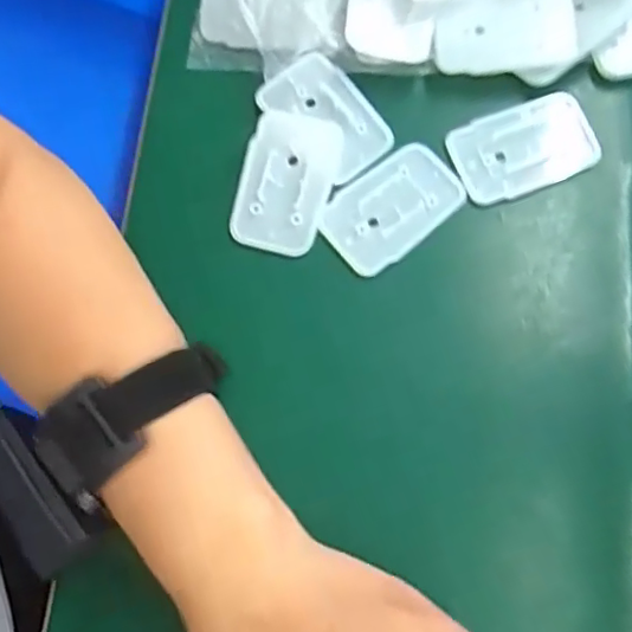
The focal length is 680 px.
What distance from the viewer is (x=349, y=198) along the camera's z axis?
334 mm

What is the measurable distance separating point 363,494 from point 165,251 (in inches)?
6.06

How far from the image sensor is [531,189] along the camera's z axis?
0.330 m

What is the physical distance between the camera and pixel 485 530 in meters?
0.309

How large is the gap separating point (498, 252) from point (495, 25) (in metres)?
0.116

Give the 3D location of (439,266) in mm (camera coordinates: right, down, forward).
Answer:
(59, -23, 323)

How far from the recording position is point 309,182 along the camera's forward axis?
13.05 inches

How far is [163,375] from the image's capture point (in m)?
0.265

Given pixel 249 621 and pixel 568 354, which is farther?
pixel 568 354

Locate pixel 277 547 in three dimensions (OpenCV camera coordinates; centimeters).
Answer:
(-1.4, 8.7, 25.3)

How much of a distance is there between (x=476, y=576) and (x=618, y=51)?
0.261m

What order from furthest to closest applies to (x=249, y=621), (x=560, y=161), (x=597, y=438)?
(x=560, y=161) > (x=597, y=438) > (x=249, y=621)

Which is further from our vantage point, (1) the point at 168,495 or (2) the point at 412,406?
(2) the point at 412,406

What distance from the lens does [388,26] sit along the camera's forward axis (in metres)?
0.338

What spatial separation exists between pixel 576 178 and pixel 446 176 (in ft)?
0.205

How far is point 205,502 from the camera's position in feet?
0.828

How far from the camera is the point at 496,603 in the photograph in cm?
29.9

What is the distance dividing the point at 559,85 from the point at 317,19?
0.415 ft

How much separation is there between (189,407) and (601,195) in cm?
21.7

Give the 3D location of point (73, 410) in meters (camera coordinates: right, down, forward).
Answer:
(-0.091, 0.035, 0.254)

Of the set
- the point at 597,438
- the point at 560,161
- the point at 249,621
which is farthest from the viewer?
the point at 560,161

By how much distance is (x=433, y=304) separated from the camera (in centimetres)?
32.2

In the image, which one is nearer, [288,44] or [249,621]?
[249,621]
